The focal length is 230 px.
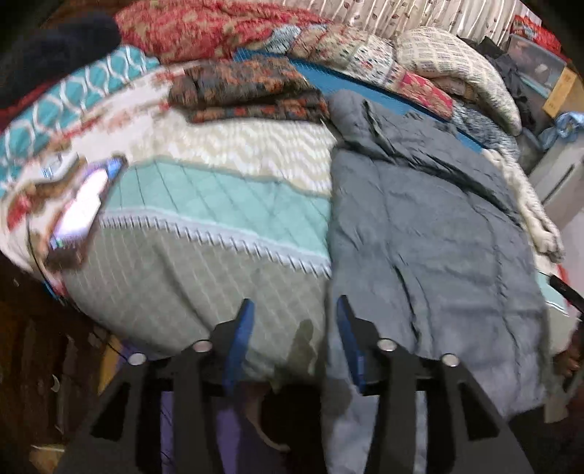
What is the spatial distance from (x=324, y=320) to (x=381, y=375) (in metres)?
0.098

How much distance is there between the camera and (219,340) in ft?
0.259

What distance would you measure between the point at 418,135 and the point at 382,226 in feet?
0.783

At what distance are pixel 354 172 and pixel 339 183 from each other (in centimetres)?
3.1

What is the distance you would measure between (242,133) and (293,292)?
21.7 cm

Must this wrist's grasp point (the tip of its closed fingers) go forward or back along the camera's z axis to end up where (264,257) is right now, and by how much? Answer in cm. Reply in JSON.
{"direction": "forward", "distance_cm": 4.1}

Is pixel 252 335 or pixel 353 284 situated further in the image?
pixel 353 284

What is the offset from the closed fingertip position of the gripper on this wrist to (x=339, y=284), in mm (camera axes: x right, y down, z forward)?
(36, -7, 37)

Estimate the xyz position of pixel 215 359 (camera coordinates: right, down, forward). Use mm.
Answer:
(-27, 39, 69)

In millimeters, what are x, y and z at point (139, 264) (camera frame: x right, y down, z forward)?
(-119, 13, 145)

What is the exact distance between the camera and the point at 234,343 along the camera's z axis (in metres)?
0.079

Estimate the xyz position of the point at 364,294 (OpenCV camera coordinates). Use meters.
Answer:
(0.054, 0.035, 0.162)

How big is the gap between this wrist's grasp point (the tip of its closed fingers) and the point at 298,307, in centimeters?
3.0

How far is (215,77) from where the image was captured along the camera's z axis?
0.801 feet

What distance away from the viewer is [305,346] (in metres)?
0.147

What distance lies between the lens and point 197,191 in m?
0.193

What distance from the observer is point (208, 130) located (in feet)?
0.832

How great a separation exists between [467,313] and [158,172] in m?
0.346

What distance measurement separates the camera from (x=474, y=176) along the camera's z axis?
280 mm

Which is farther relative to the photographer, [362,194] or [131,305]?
[362,194]

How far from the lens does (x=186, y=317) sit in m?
0.143

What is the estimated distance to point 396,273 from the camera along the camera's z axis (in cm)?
18.1

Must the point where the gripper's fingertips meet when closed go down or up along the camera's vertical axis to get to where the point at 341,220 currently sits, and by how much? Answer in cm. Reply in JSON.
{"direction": "up", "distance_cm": 5.9}

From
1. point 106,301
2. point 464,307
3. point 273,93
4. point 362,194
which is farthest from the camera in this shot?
point 273,93

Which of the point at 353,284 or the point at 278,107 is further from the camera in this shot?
the point at 278,107

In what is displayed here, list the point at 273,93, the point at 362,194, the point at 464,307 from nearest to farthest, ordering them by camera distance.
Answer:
the point at 464,307
the point at 362,194
the point at 273,93

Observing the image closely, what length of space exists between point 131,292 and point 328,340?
5.99 inches
